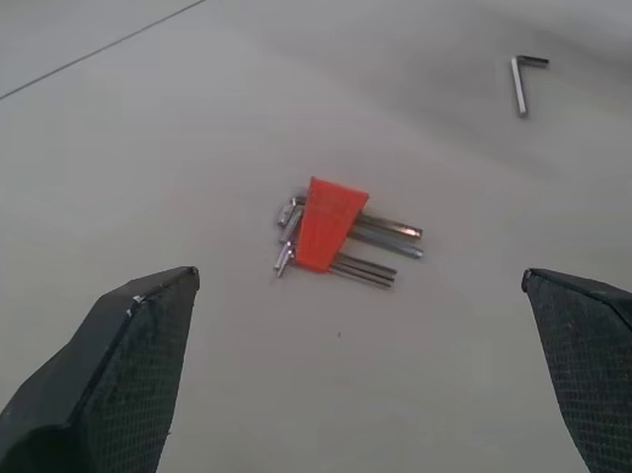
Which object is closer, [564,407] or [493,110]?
[564,407]

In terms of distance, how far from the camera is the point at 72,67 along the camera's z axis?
0.929ft

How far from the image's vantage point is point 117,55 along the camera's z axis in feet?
0.96

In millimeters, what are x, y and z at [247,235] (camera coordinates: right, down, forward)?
(-31, 0, 218)

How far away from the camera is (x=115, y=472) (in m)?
0.06

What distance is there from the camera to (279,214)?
0.23 metres

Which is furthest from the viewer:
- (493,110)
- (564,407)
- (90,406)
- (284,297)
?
(493,110)

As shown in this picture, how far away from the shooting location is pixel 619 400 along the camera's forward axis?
71 mm

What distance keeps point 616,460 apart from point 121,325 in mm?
76

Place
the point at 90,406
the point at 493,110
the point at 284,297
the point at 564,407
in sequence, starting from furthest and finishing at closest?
the point at 493,110
the point at 284,297
the point at 564,407
the point at 90,406

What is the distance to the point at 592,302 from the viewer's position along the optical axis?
0.263ft

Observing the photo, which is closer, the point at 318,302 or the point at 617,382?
the point at 617,382

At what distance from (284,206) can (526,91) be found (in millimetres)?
185

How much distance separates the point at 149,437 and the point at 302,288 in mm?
132

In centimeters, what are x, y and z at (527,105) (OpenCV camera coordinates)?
(13.1, -8.2, 29.9)

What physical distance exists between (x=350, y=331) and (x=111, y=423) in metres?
0.14

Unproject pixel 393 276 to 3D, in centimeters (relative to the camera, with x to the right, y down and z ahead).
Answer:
(3.4, 1.8, 21.2)

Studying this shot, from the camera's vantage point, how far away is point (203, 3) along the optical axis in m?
0.34

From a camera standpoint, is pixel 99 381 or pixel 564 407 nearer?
pixel 99 381

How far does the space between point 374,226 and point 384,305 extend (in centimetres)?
4.3

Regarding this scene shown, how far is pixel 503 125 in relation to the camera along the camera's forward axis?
0.28 m

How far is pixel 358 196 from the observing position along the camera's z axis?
0.736 feet
